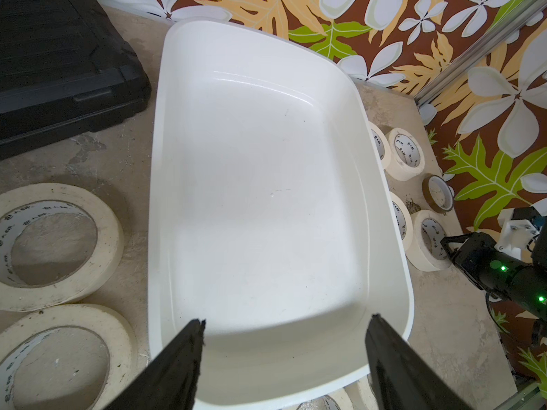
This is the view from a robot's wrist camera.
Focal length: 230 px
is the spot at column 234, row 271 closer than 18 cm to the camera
no
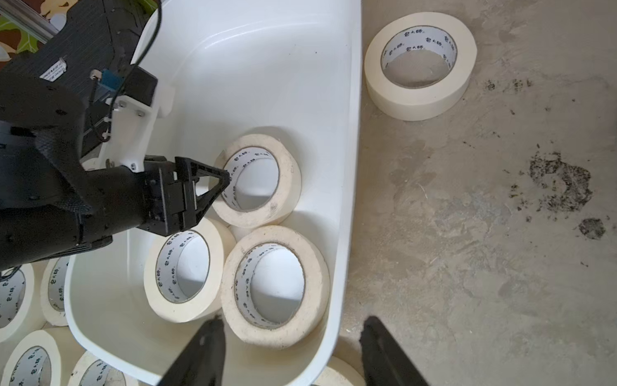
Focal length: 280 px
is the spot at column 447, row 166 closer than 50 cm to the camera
yes
